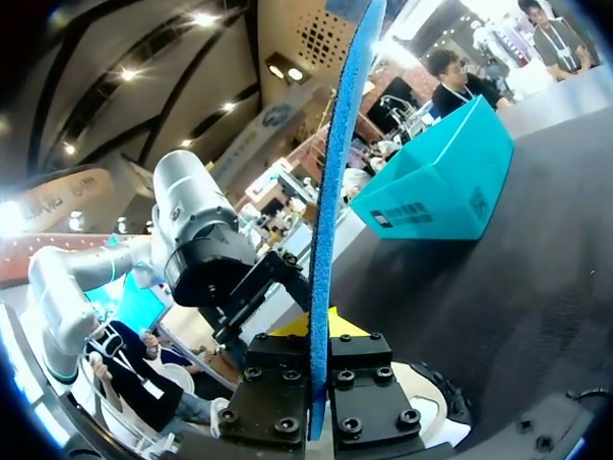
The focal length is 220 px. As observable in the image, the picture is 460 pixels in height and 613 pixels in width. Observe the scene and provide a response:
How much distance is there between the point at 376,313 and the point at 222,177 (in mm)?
7086

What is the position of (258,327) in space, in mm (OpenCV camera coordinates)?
(-299, 590, 1193)

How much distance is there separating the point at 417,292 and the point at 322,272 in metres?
0.299

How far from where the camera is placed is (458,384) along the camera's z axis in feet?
0.408

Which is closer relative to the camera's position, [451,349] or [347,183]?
[451,349]

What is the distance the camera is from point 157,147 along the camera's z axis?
471.0 centimetres

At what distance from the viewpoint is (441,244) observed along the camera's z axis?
1.079 ft

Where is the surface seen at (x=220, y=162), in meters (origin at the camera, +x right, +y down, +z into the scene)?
(-2.875, -2.233, 6.440)

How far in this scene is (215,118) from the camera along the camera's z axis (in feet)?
18.611

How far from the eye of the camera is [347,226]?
133.8 cm

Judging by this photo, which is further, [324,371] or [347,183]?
[347,183]

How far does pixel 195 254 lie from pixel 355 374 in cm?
14.7

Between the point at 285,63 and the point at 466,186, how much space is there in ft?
23.230

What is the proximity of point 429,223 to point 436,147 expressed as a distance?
0.330 m

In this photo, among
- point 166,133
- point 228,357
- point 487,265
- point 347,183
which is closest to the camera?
point 487,265

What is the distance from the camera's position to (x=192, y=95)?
14.383 ft

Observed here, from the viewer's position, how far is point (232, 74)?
4.769 metres

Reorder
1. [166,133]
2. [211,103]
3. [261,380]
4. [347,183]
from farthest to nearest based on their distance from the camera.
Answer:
1. [211,103]
2. [166,133]
3. [347,183]
4. [261,380]

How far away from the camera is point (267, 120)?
6089mm

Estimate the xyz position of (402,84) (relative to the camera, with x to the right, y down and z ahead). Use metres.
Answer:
(2.526, -3.997, 4.434)

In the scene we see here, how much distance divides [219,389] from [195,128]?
661.8 centimetres

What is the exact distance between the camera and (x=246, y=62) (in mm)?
4728

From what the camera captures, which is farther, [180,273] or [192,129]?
[192,129]
